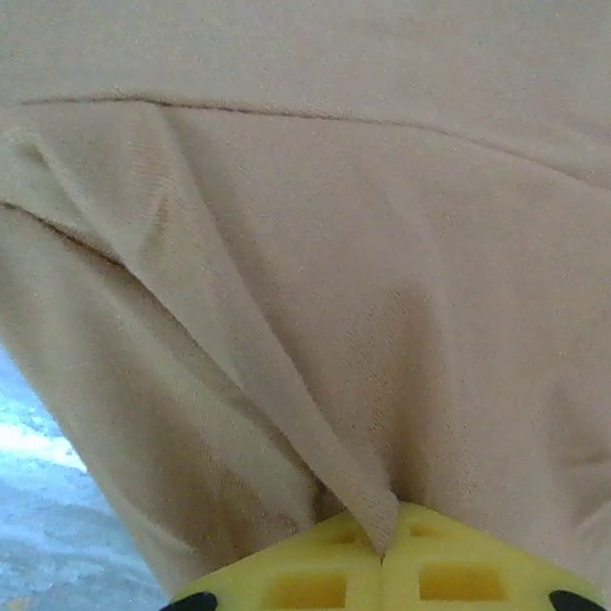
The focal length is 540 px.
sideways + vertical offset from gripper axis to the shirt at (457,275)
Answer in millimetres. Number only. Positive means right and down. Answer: (+14, -38)
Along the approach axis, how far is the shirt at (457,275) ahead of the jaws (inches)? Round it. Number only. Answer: 1
